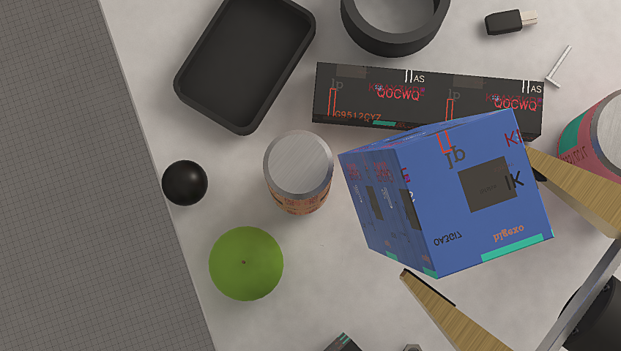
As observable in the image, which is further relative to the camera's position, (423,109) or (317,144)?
(423,109)

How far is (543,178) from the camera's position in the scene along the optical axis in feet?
1.986

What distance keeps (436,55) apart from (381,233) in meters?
0.282

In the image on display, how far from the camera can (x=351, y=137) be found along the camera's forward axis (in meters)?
0.847

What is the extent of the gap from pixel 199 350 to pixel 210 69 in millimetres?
928

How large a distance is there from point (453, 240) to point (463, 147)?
0.161 feet

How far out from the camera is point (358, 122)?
829 millimetres

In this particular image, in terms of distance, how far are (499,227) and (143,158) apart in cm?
128.7

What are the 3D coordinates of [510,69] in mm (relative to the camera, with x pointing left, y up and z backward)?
(-180, 95, -856)

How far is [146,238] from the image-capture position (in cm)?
170.6

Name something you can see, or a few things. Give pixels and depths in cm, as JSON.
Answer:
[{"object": "box", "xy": [419, 98], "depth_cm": 81.4}, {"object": "can", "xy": [298, 171], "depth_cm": 70.8}]

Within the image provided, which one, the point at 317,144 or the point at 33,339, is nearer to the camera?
the point at 317,144

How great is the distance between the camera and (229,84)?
85.0cm

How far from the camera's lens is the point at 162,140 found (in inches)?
33.32

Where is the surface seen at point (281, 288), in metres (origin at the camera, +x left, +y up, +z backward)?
(0.025, -0.098, -0.830)

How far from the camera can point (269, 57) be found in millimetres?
853

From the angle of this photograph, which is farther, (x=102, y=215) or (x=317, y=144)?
(x=102, y=215)

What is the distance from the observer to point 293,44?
2.805 ft
